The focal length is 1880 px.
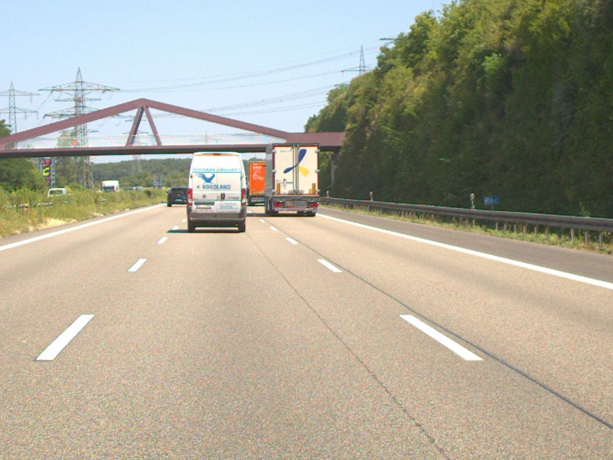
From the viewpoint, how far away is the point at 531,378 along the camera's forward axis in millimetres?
15162

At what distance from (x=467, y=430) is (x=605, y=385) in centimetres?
282

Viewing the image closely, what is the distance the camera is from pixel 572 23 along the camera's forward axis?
72.3 m

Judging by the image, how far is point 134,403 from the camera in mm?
13214

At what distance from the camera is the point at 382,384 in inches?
577

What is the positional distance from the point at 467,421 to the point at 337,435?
1139mm

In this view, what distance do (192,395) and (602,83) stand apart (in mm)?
55147

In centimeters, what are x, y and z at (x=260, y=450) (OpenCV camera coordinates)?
(-27, 126, 1088)

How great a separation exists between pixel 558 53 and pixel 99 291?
50.9 meters

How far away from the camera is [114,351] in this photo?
1728 centimetres

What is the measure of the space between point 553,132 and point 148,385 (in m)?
62.4

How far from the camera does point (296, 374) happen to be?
604 inches

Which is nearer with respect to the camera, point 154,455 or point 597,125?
point 154,455

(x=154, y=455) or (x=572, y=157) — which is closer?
(x=154, y=455)

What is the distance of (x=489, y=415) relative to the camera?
12.7 metres

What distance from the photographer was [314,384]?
14.5m

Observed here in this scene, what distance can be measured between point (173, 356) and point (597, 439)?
610 centimetres

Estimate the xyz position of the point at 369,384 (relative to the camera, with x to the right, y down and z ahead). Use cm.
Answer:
(48, 118, 1453)

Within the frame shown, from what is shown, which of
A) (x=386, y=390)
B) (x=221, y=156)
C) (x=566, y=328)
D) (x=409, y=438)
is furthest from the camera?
(x=221, y=156)

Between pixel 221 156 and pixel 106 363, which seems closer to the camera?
pixel 106 363

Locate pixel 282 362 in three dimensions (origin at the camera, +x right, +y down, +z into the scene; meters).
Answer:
(-0.20, 1.13, 16.28)

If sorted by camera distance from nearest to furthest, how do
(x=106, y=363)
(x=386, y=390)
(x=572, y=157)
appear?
(x=386, y=390), (x=106, y=363), (x=572, y=157)

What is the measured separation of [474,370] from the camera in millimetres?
15756
